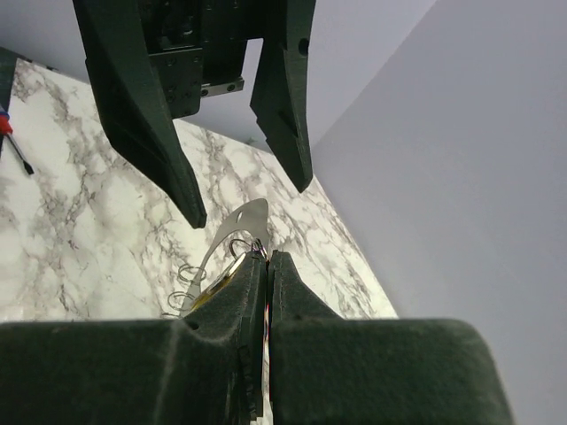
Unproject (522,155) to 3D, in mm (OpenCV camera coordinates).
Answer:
(442, -112, 643)

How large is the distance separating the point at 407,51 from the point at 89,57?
0.88 m

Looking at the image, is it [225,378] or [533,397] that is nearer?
[225,378]

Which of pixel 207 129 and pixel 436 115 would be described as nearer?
pixel 436 115

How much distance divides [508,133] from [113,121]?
2.361 ft

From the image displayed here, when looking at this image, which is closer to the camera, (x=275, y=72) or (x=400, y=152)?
(x=275, y=72)

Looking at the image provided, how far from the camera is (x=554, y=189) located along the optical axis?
59.8cm

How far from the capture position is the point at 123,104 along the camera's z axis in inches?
6.60

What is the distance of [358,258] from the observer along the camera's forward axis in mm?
826

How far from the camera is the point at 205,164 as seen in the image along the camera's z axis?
0.68m

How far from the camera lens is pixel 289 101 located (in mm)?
197

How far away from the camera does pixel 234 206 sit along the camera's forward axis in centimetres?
64.8

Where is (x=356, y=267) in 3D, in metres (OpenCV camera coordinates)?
(0.159, 0.120, 0.788)

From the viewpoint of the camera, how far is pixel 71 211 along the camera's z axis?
0.42m

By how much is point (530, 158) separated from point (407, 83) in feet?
1.13

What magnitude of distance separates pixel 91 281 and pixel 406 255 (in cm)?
62.9

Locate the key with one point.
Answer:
[217,282]

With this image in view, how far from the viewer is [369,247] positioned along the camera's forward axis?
2.802 feet
